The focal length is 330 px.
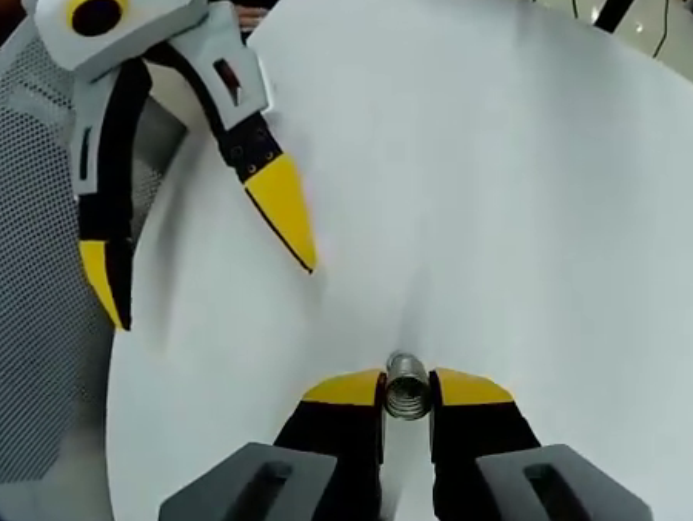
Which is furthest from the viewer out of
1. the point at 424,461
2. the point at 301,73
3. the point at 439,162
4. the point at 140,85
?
the point at 301,73

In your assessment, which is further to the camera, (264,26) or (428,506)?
(264,26)

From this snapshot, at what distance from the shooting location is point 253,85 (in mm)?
118

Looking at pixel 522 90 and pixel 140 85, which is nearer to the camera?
pixel 140 85

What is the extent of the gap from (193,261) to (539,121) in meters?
0.27

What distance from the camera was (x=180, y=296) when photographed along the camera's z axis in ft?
0.63

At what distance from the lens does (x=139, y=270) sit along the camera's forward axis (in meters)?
0.20

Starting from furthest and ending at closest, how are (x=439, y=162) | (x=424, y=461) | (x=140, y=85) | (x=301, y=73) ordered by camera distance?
(x=301, y=73)
(x=439, y=162)
(x=424, y=461)
(x=140, y=85)

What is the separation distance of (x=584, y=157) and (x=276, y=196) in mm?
223

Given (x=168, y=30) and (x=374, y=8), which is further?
(x=374, y=8)

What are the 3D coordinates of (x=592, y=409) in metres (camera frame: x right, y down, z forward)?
(0.150, 0.101, 0.148)

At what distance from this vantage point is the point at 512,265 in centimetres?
17.8

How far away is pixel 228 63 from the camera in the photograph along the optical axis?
11.6 centimetres

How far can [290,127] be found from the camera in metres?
0.22

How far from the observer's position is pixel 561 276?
0.17 metres

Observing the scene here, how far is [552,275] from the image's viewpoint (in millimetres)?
173

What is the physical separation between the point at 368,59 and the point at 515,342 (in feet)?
0.77

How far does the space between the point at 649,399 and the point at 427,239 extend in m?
0.21

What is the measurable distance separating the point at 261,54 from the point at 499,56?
0.21 m

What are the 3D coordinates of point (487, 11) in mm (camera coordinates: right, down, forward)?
(136, -255, 239)

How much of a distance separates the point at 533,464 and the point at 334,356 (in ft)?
0.44

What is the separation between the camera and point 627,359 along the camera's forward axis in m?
0.15

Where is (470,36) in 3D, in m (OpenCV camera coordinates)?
(0.106, -0.203, 0.229)
